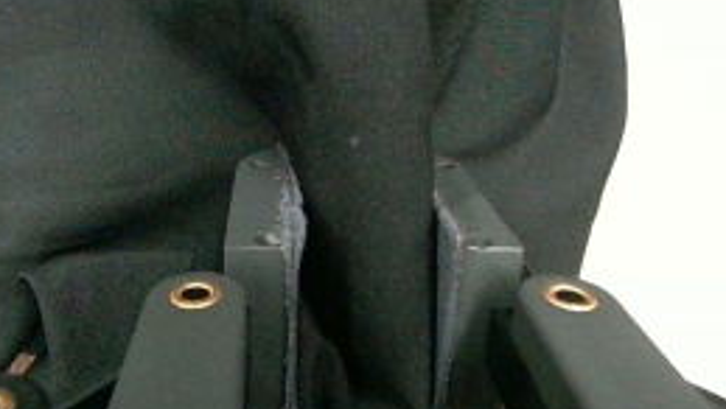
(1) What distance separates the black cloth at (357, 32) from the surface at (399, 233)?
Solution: 2.8 cm.
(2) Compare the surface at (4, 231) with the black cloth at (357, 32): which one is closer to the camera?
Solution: The black cloth at (357, 32).
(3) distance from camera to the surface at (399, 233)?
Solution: 8.5 cm.
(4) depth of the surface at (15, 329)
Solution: 10.4 cm.
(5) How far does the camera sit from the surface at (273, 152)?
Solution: 9.6 cm.
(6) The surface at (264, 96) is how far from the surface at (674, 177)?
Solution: 38.0 cm.
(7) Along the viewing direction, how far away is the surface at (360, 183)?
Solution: 8.4 cm.
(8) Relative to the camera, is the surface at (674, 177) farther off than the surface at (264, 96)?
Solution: Yes.
